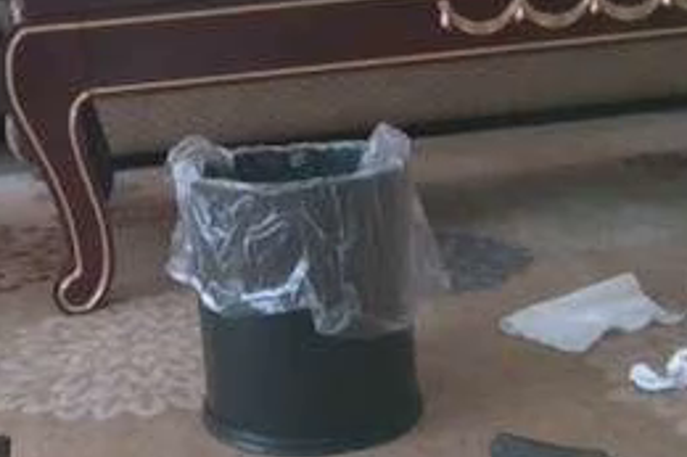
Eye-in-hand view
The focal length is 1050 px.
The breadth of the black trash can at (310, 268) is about 206 millimeters.
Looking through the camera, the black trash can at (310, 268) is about 945 millimeters away.
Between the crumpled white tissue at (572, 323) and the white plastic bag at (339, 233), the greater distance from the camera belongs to the crumpled white tissue.
